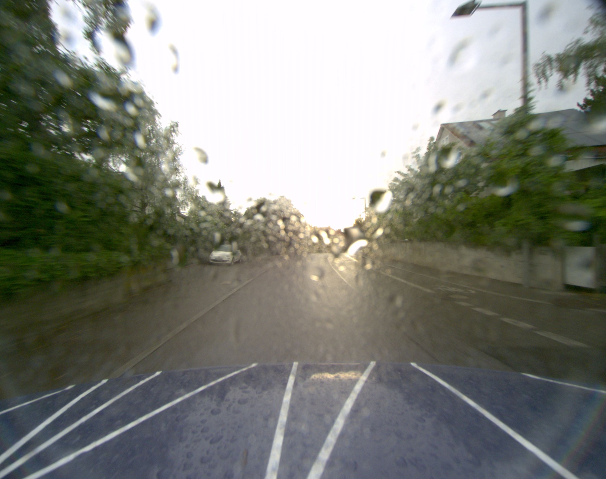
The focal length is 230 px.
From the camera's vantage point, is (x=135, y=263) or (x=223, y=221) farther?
(x=223, y=221)

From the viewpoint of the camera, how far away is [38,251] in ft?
14.8

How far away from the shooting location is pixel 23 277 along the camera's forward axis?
365 centimetres

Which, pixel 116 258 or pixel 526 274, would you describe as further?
pixel 526 274

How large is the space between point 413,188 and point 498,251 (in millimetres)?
5339

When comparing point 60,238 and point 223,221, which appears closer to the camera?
point 60,238

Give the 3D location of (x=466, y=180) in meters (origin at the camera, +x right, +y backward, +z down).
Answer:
(7.92, -11.45, -2.86)

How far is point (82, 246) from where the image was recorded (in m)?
5.30

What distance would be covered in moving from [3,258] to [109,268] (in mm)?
1625

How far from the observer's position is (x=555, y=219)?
19.7 feet

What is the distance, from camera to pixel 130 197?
6.88 meters

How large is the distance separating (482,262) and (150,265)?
12.2 m

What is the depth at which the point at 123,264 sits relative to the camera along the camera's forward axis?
19.2 ft

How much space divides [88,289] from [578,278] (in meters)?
11.8

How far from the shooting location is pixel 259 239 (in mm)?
21076

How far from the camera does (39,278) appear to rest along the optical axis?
386 cm

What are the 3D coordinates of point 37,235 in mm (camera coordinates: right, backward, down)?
(-5446, -4523, -69)

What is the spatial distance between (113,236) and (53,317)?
2697 millimetres

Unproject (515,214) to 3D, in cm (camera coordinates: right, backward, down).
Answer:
(673, -751, -79)

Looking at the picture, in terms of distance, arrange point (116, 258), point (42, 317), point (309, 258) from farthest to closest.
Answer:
point (309, 258), point (116, 258), point (42, 317)

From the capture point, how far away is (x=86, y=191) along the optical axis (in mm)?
5449

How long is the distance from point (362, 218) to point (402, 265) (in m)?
22.5

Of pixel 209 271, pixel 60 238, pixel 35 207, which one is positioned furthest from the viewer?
pixel 209 271
